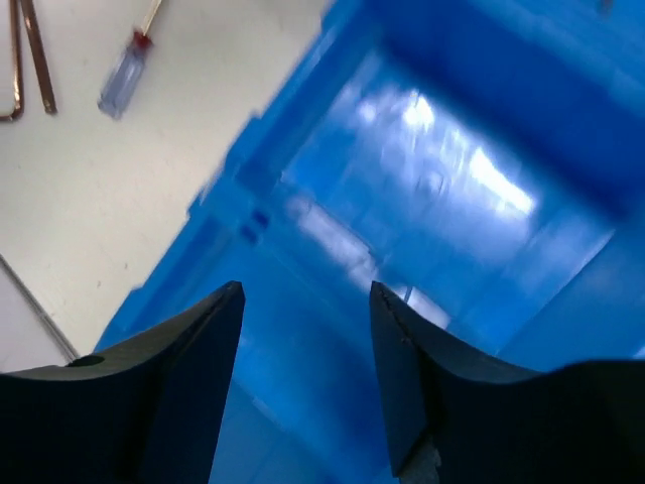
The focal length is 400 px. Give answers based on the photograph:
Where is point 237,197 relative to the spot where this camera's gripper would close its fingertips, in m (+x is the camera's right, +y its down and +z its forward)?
(-0.037, -0.042, 0.050)

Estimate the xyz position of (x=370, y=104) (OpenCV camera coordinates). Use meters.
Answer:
(0.035, -0.104, 0.286)

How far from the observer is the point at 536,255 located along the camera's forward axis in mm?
263

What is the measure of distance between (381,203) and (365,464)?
19.9 centimetres

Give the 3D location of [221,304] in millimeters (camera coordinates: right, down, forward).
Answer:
(-31, 17, 120)

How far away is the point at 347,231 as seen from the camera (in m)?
0.295

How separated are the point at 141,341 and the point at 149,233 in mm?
278

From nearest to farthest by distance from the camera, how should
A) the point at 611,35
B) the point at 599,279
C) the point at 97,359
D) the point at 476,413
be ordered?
the point at 476,413 → the point at 97,359 → the point at 611,35 → the point at 599,279

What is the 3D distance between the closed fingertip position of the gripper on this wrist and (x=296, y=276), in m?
0.043

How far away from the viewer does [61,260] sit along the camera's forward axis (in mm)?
369

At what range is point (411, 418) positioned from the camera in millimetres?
87

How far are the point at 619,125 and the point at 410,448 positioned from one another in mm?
171

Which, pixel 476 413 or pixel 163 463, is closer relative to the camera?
pixel 476 413

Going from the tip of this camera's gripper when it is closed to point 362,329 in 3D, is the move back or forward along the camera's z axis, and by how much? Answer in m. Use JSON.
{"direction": "forward", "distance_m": 0.036}

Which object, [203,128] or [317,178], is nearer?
[317,178]

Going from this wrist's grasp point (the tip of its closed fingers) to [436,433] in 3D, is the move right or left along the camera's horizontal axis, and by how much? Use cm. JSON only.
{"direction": "right", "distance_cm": 2.7}

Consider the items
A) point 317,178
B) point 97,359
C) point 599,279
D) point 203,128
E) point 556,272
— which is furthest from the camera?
point 203,128

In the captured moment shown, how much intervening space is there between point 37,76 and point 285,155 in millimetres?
261

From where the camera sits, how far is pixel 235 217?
200 mm

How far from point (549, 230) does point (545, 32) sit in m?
0.139

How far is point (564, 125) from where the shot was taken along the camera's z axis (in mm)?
206

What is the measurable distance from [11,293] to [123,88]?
0.764ft

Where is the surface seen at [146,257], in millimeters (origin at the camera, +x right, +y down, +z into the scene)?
(-154, 8, 344)

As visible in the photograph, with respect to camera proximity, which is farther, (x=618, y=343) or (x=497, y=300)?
(x=497, y=300)

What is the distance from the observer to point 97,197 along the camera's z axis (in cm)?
35.5

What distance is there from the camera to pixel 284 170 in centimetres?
30.4

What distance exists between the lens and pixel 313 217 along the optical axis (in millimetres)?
300
